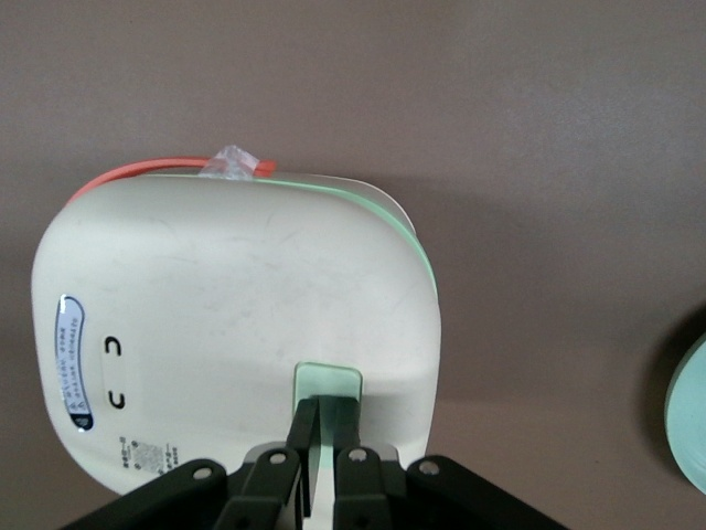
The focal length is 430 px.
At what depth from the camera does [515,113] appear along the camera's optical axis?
313 millimetres

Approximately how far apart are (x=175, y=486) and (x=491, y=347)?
0.999 feet

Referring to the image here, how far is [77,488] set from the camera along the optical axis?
0.439 metres

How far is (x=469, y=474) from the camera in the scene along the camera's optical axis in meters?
0.100

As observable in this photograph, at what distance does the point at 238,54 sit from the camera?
32.3 cm

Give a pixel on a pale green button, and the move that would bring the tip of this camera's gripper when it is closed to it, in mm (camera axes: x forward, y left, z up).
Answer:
(328,380), offset (5, 1, 10)

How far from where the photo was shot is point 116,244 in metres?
0.168

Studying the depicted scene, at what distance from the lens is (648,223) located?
32.2 cm

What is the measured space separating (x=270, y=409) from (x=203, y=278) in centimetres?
5.9

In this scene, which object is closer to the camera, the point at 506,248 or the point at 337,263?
the point at 337,263

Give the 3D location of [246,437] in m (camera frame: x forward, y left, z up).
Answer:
(0.177, 0.047, -0.072)

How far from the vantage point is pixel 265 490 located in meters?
0.095

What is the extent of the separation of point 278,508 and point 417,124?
28.8 cm

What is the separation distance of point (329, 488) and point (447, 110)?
0.266 metres

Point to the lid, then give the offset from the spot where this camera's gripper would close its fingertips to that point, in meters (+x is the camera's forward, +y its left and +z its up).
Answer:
[243, 320], offset (0.010, 0.035, 0.032)

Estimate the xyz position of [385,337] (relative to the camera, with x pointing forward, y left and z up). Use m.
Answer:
(0.157, -0.010, -0.026)

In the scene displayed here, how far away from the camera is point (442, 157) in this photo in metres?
0.326

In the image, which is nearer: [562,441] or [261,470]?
[261,470]

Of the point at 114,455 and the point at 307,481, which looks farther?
the point at 114,455
